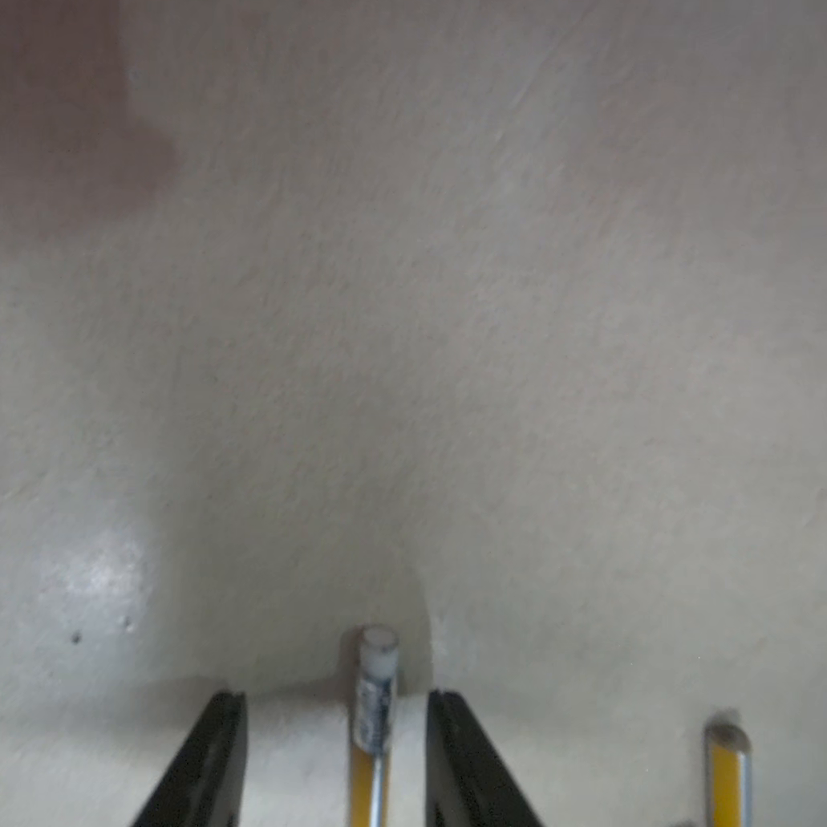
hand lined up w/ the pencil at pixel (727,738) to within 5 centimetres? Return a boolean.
false

